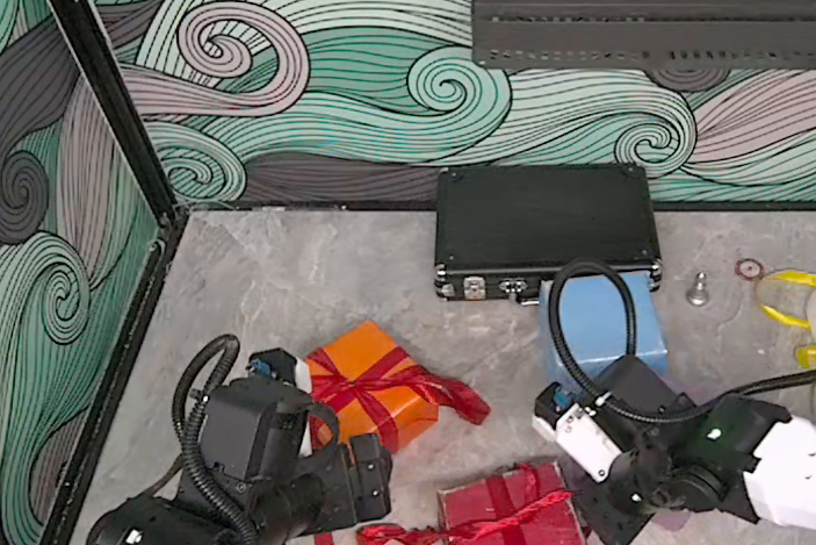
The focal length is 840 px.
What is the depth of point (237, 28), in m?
1.06
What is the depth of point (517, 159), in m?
1.22
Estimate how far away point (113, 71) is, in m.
1.09
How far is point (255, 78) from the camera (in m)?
1.11
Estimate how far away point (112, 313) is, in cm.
113.4
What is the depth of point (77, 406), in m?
1.05
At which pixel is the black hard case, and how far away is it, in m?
(521, 229), 1.161 m
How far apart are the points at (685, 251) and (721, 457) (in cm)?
62.9
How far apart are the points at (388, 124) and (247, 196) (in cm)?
25.9
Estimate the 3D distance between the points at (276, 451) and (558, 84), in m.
0.70
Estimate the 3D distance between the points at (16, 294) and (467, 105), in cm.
59.0
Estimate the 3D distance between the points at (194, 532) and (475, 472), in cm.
49.4
